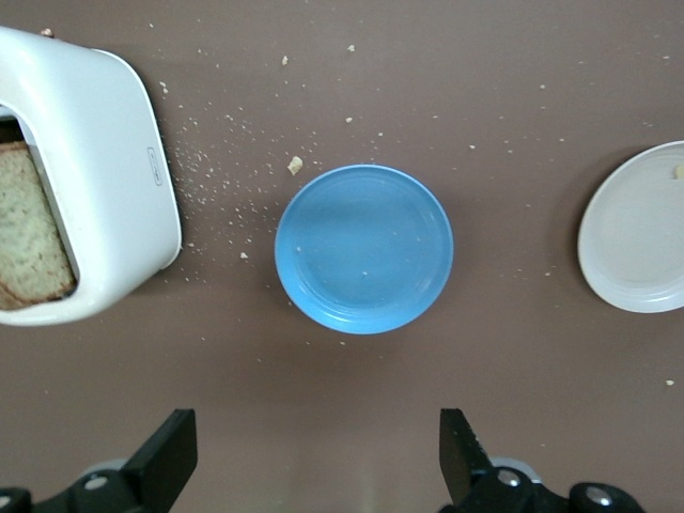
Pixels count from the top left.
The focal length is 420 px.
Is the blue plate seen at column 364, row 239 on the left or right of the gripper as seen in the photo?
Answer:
For the blue plate seen at column 364, row 239, it's right.
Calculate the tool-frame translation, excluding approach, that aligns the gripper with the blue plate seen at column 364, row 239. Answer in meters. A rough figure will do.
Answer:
The in-plane displacement from the gripper axis to the blue plate seen at column 364, row 239 amounts to 0.03m to the right and 0.06m up.
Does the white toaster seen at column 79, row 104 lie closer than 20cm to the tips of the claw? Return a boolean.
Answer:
false
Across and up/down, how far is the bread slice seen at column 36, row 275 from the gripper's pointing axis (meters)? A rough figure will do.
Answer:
It's 0.21m to the left and 0.04m up in the gripper's frame.
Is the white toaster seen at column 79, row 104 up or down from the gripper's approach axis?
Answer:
Go up.
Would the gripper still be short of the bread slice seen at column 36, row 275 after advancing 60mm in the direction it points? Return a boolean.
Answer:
true
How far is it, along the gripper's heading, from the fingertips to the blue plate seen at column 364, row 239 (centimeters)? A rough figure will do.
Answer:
Still 32cm.
